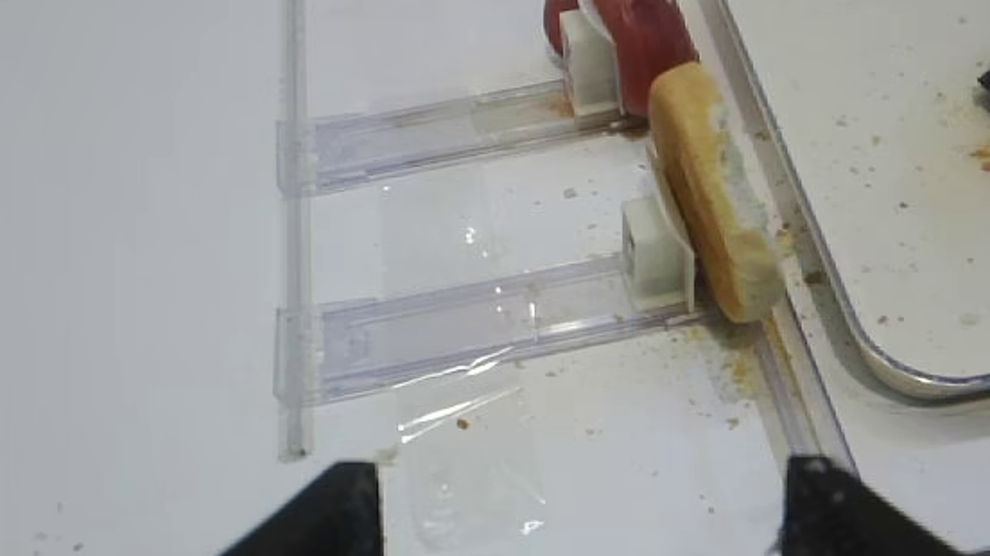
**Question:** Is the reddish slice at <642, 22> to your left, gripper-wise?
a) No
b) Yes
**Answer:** a

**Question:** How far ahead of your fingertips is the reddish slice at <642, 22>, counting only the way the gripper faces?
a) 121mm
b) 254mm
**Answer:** b

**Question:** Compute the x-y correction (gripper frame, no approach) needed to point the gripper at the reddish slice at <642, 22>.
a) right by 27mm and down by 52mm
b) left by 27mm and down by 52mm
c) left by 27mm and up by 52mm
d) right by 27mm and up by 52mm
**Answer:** d

